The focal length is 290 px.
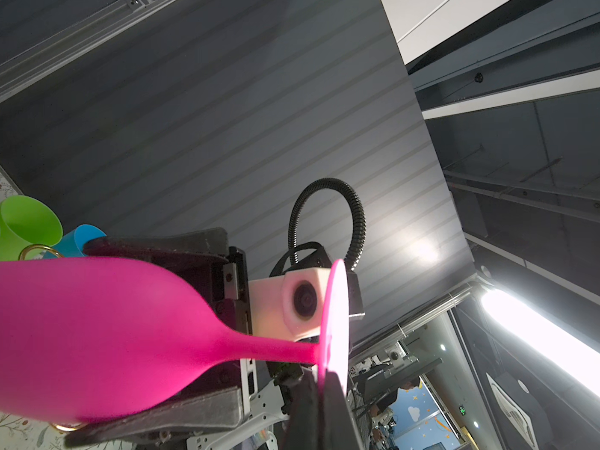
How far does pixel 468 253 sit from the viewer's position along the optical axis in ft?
2.833

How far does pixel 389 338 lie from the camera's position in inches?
34.74

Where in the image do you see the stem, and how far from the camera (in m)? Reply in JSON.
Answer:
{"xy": [276, 350], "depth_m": 0.121}

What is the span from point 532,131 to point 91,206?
3475 millimetres

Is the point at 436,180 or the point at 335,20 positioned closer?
the point at 335,20

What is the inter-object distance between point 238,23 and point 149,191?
43.8cm

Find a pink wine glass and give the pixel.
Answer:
[53,339]

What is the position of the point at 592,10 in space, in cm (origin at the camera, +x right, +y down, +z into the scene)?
(192.0, -132.1, 175.4)

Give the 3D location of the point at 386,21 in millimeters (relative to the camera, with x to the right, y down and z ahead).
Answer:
(216, -471, 696)

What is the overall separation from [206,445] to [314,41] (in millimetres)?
832

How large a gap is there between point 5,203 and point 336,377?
55.5cm

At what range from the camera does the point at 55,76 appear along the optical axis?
678 mm

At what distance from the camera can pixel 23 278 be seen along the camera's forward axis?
125mm

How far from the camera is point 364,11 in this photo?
0.689 meters

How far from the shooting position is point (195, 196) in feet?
2.498

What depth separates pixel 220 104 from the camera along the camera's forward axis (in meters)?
0.716

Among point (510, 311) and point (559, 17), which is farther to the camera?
point (559, 17)

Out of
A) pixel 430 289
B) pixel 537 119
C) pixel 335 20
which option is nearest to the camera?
pixel 335 20

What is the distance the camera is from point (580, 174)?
239.0 centimetres
